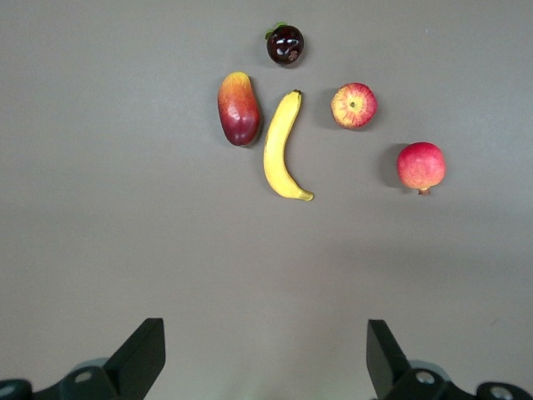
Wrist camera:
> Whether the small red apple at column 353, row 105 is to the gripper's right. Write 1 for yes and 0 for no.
1
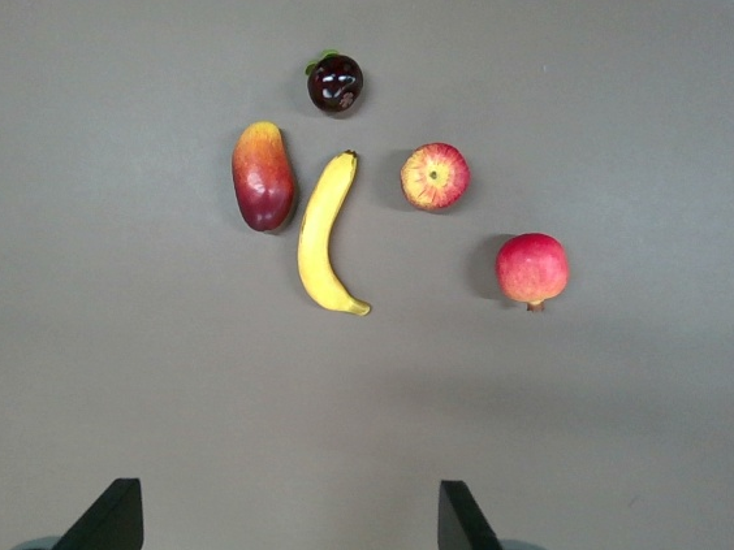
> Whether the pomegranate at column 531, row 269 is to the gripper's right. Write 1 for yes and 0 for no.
1
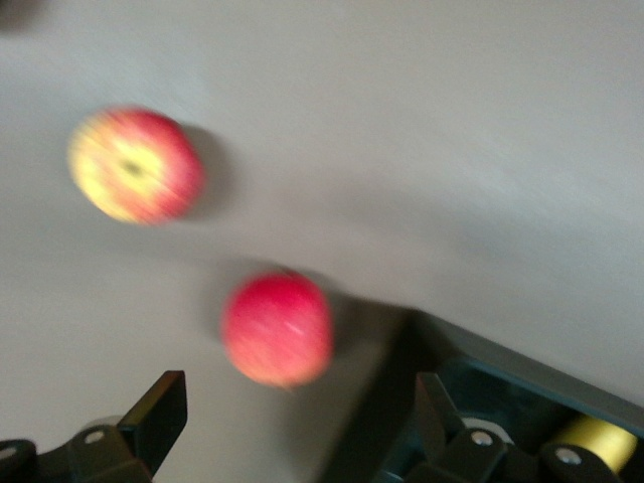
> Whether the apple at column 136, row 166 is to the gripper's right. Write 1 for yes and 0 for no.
0
